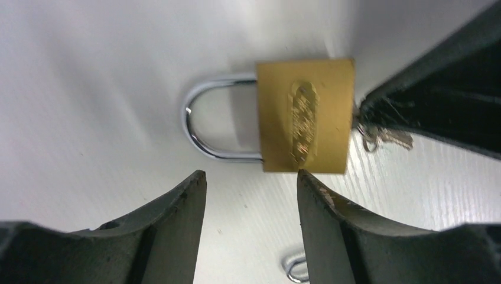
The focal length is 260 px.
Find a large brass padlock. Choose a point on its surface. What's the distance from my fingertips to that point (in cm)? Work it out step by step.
Where the fingertips would meet: pixel (251, 174), depth ≈ 14.9 cm
Large brass padlock: pixel (305, 88), depth ≈ 13.3 cm
Ahead = object depth - fingertip depth = 13.3 - 14.9 = -1.6 cm
Right of the fingertips ≈ 2.8 cm
Down from the fingertips ≈ -4.7 cm
Straight-line distance = √(ahead² + right² + down²) = √((-1.6)² + 2.8² + (-4.7)²) = 5.7 cm
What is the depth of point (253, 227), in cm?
18.9
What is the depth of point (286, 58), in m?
0.151
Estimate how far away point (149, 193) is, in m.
0.179
